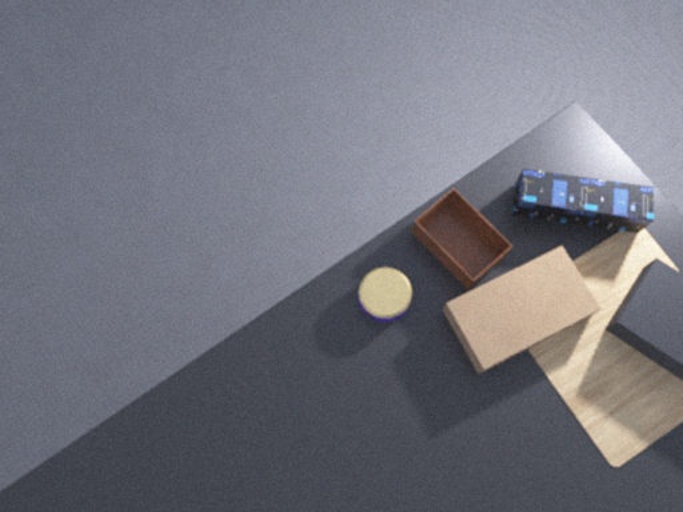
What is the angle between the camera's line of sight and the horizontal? 72°
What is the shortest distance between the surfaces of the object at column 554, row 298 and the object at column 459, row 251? 1.1 centimeters
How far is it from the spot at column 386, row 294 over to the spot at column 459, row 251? 15.7 centimeters
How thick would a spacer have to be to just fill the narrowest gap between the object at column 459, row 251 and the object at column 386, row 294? 7.1 centimeters
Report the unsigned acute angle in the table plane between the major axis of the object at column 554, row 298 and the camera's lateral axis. 27°
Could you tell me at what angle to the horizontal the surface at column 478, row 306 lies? 0°
